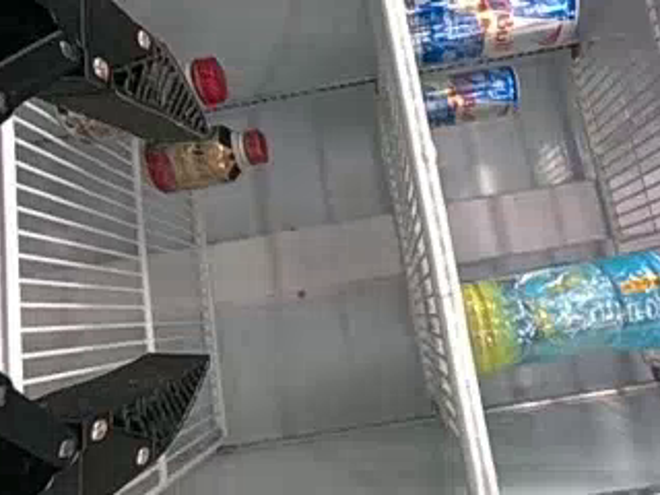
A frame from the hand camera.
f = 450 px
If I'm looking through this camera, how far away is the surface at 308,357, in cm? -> 62.4 cm or so.
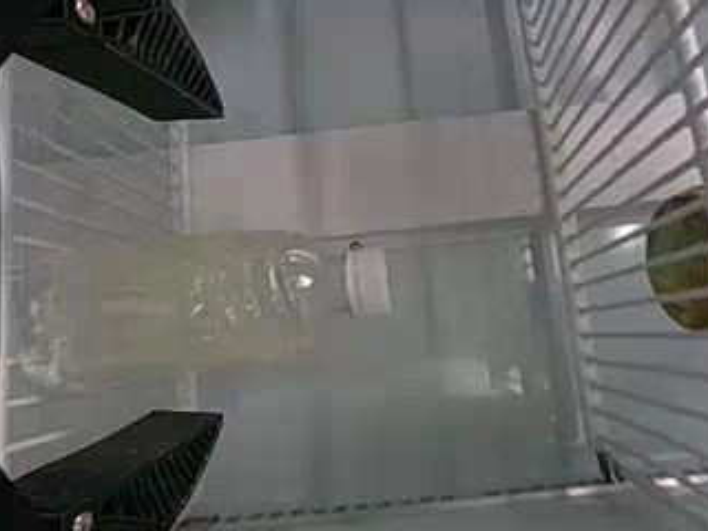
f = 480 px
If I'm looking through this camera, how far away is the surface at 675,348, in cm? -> 32.6 cm or so.
